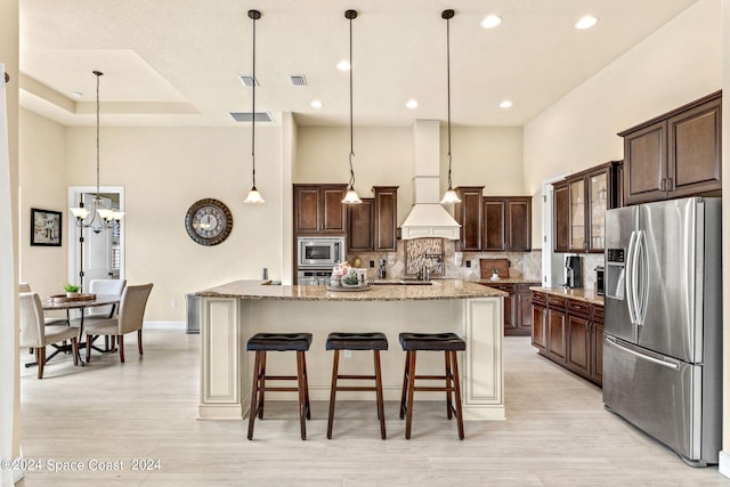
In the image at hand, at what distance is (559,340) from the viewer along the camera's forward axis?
4.63 meters

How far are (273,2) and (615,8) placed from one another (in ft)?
9.56

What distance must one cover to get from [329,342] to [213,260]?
14.8 ft

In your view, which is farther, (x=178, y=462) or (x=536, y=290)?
(x=536, y=290)

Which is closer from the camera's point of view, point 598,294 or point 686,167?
point 686,167

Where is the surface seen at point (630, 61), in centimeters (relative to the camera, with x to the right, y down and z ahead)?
(279, -192, 426)

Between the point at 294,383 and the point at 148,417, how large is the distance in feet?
3.97

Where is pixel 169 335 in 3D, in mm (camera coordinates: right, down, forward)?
(-3087, 1458, 6398)

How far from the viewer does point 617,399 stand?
326 centimetres

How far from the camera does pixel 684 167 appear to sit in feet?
9.42

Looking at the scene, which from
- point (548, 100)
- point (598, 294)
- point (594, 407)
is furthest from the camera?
point (548, 100)

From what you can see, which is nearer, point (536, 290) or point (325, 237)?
point (536, 290)

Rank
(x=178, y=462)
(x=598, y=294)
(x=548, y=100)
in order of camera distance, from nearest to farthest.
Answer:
(x=178, y=462)
(x=598, y=294)
(x=548, y=100)

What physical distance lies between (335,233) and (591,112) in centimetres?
378

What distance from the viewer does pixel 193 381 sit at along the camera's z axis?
4.26 m

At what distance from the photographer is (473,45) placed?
13.4ft

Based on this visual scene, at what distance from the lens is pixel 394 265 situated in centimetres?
687

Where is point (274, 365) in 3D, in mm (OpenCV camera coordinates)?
(-822, 1106, 3674)

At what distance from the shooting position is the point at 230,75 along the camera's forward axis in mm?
4816

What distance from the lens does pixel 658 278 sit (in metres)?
2.80

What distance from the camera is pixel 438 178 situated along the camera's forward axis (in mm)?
6637

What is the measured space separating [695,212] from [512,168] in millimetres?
4699

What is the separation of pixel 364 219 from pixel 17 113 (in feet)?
15.1
